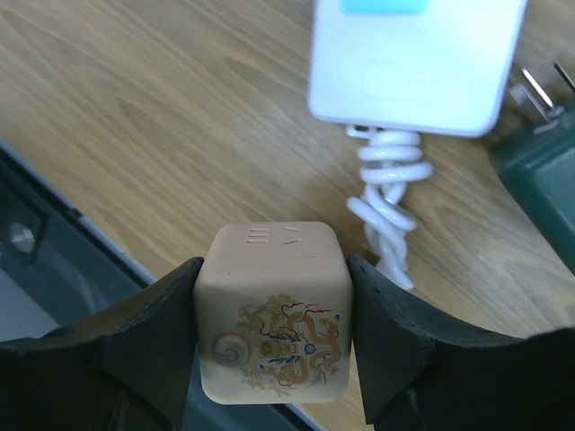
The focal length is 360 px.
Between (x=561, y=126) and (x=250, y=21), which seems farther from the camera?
(x=250, y=21)

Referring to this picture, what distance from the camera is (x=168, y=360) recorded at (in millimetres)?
103

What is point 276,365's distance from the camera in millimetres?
120

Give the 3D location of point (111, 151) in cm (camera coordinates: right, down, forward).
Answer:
(-13.1, -4.9, 25.9)

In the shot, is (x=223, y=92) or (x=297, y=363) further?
(x=223, y=92)

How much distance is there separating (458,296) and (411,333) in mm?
138

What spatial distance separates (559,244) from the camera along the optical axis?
11.5 cm

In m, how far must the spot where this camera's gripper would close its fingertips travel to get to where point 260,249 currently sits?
0.016

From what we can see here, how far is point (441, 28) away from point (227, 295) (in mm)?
122

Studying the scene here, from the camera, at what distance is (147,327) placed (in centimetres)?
8.8

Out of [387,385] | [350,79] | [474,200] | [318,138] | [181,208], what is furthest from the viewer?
[181,208]

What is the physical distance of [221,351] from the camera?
11.8cm

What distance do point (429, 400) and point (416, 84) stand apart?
0.378ft

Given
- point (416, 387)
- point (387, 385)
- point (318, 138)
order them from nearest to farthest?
point (416, 387) → point (387, 385) → point (318, 138)

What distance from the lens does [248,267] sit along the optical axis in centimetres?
12.1

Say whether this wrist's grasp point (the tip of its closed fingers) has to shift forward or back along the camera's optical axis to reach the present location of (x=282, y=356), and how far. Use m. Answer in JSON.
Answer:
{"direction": "back", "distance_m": 0.030}

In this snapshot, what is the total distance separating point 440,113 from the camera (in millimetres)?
138

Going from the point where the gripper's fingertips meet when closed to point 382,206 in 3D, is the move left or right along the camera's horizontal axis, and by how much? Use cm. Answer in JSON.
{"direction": "right", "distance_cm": 4.9}

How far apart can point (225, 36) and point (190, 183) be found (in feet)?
0.312

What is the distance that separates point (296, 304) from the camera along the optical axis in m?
0.116

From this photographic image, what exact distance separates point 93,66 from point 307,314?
9.04 inches

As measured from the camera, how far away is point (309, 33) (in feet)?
0.578

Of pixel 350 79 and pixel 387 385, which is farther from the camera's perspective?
pixel 350 79

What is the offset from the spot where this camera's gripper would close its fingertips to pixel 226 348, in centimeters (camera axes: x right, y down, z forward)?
(-1.6, 2.4, -3.2)

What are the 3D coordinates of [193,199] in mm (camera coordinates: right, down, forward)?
(-66, -12, 243)

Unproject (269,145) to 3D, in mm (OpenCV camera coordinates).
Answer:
(-11, -42, 206)
